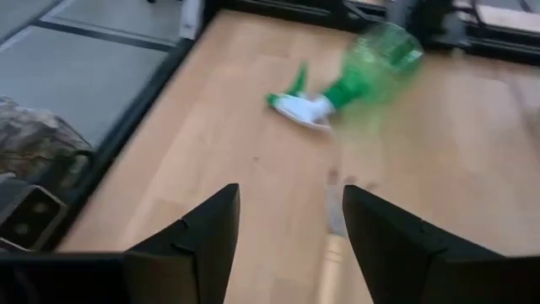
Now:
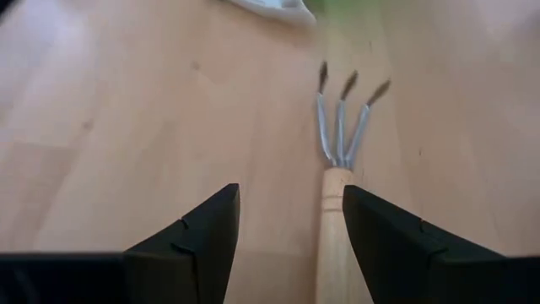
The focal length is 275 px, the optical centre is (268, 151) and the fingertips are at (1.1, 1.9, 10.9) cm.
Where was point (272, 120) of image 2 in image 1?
[298, 200]
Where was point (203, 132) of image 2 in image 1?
[257, 203]
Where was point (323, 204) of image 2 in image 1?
[325, 255]
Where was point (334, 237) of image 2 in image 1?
[330, 276]
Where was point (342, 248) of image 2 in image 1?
[334, 283]
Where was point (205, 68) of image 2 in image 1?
[261, 161]
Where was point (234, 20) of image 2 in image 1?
[284, 129]
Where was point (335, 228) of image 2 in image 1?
[331, 271]
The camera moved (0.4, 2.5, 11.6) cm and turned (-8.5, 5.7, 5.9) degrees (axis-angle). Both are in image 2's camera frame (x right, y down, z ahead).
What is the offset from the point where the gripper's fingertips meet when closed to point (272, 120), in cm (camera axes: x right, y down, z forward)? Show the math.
Same point in image 1: (298, 200)
Lens distortion: small
With the camera's turn undone = (298, 200) rotated by (8.5, -5.7, -5.9) degrees = (273, 157)
Disparity in y = 157 - 120 = 37 px
Pixels from centre = 157 - 151 = 6 px
Depth = (focal length * move down - pixels from centre * move ahead) / disparity = (275 * 2.5 - 6 * 11.6) / 37 = (687.5 - 69.6) / 37 = 617.9 / 37 = 16.7 cm
Right of the camera = (x - centre x) * depth / focal length = (272 - 268) * 16.7 / 275 = 0.2 cm
Down from the camera = (y - centre y) * depth / focal length = (120 - 151) * 16.7 / 275 = -1.9 cm
From the fingertips = (right, down, depth) - fingertips = (0.2, -1.9, 16.7) - (1.1, 1.9, 10.9) = (-0.9, -3.8, 5.8) cm
Would closing now pinch that exact spot? no
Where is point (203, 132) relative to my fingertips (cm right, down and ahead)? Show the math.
Same point in image 1: (257, 203)
Lens distortion: small
With the camera's turn undone = (257, 203) rotated by (8.5, -5.7, -5.9) degrees = (233, 164)
Disparity in y = 164 - 132 = 32 px
Pixels from centre = 164 - 151 = 13 px
Depth = (focal length * move down - pixels from centre * move ahead) / disparity = (275 * 2.5 - 13 * 11.6) / 32 = (687.5 - 150.8) / 32 = 536.7 / 32 = 16.8 cm
Right of the camera = (x - centre x) * depth / focal length = (203 - 268) * 16.8 / 275 = -4.0 cm
Down from the camera = (y - centre y) * depth / focal length = (132 - 151) * 16.8 / 275 = -1.2 cm
From the fingertips = (right, down, depth) - fingertips = (-4.0, -1.2, 16.8) - (1.1, 1.9, 10.9) = (-5.1, -3.1, 5.9) cm
Would closing now pinch that exact spot? no
